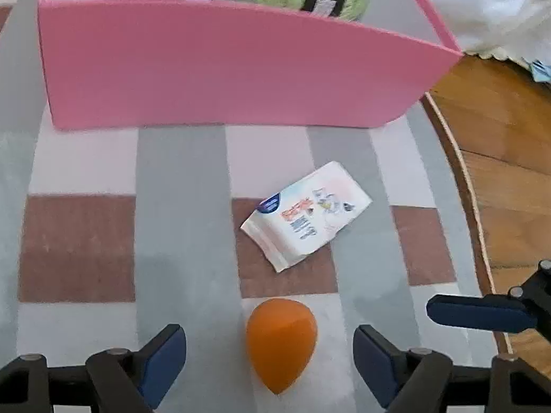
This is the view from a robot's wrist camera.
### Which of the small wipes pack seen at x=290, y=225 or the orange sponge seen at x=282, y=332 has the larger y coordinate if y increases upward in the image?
the small wipes pack

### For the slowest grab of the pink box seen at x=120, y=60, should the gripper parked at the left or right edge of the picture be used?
right

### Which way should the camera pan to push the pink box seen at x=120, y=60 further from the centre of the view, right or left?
right

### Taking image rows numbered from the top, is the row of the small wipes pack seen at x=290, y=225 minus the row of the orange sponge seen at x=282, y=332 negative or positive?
negative

